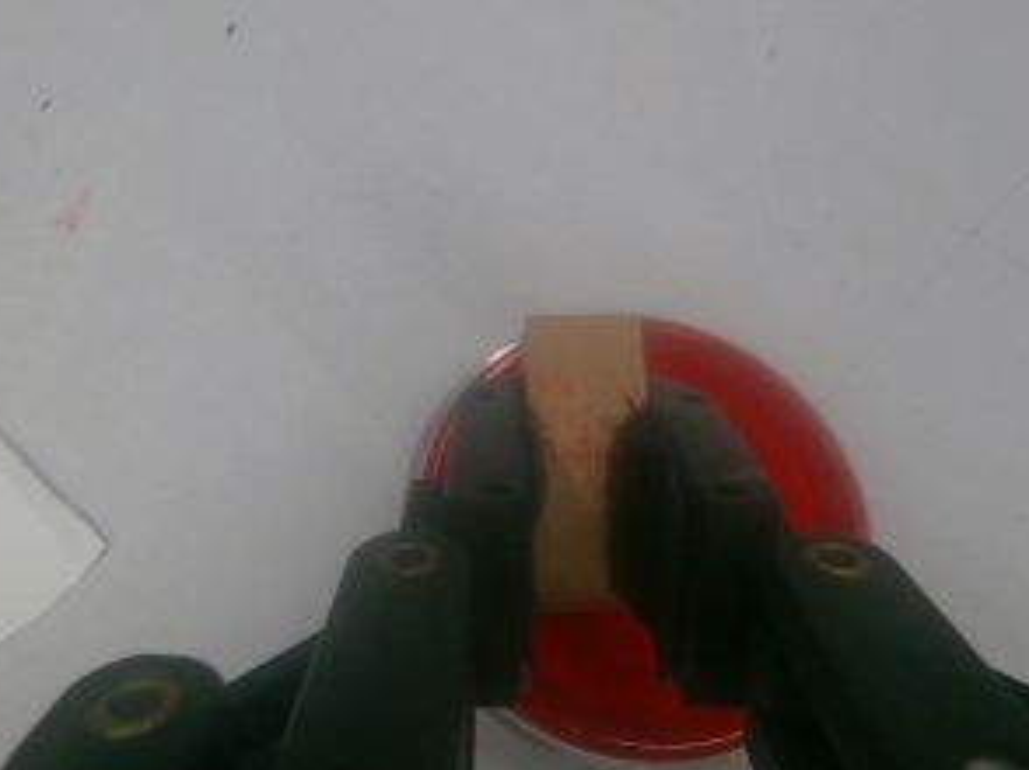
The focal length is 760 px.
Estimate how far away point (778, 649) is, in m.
0.067
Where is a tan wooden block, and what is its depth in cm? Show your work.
Pixel: (582, 421)
Edge pixels: (584, 316), (584, 607)
Apparent size = 607 - 316 = 291 px
Physical size ≈ 3.6 cm
Depth = focal length × physical size / apparent size = 760 × 3.6 / 291 = 9.4 cm
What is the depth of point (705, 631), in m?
0.076
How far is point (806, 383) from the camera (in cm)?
15.8
